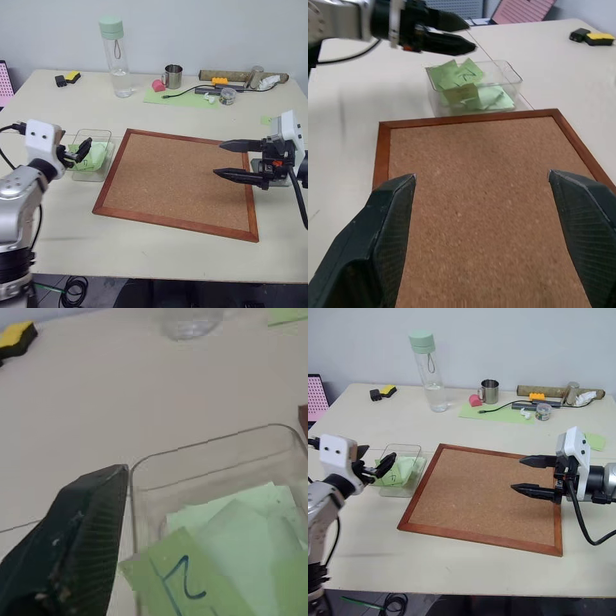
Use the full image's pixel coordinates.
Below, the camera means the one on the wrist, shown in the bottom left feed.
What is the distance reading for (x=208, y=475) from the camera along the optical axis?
24.8 centimetres

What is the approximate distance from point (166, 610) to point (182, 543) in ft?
0.12

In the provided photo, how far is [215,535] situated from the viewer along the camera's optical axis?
8.15 inches

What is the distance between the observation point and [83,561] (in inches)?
2.80

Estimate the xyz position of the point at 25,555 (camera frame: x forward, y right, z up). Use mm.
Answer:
(68, -22, -16)

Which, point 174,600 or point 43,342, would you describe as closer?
point 174,600

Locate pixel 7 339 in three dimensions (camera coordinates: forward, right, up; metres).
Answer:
(0.522, -0.196, 0.167)

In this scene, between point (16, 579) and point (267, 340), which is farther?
point (267, 340)

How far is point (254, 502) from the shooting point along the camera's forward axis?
212mm

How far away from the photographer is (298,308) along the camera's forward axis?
418 millimetres

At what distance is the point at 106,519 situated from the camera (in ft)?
0.28

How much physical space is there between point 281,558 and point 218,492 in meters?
0.08

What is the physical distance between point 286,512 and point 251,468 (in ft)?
0.13

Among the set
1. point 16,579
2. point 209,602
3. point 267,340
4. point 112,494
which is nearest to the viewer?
point 16,579

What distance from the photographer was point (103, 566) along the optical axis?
8.1 centimetres

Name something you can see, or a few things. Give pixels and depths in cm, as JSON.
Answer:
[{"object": "green note", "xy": [188, 600], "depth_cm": 17.6}]

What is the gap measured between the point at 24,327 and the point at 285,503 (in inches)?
18.07

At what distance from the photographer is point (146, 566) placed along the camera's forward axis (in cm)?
19.2
